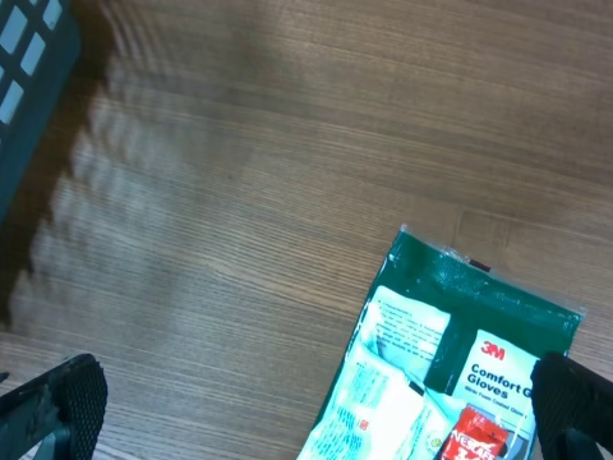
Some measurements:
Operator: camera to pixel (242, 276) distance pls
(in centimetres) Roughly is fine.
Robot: About 30 cm from the camera.
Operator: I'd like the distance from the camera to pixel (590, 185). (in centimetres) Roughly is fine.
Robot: I'd say 31 cm.
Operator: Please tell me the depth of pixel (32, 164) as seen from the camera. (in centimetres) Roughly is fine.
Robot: It's roughly 32 cm from the lens.
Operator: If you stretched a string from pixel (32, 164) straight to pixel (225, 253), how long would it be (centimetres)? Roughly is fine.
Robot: 16 cm
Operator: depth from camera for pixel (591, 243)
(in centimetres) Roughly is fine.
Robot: 30 cm, roughly.
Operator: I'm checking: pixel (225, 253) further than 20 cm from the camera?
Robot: Yes
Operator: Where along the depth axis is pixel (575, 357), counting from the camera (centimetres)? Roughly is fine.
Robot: Estimated at 28 cm.
